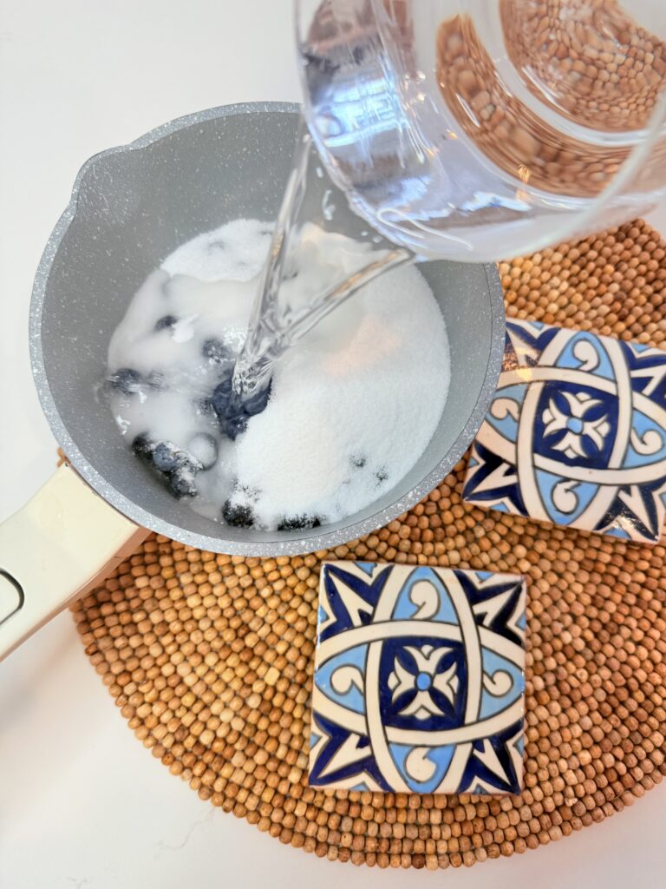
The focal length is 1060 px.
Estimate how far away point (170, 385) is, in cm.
42.4
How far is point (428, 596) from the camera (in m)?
0.43
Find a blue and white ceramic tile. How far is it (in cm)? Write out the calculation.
Position in the image: (418, 679)
Edge pixels: (409, 565), (427, 791)
Size in the image = √((427 − 409)² + (791 − 565)²) = 227 px
Physical size ≈ 9.1 cm
Distance from the camera = focal length × physical size ÷ size in the image = 1060 × 9.1 ÷ 227 = 42.5 cm
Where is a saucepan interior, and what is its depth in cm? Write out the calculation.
Position in the image: (152, 227)
Edge pixels: (60, 220), (460, 451)
Size in the image = √((460 − 60)² + (451 − 220)²) = 462 px
Physical size ≈ 17.7 cm
Distance from the camera = focal length × physical size ÷ size in the image = 1060 × 17.7 ÷ 462 = 40.6 cm
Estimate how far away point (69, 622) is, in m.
0.45
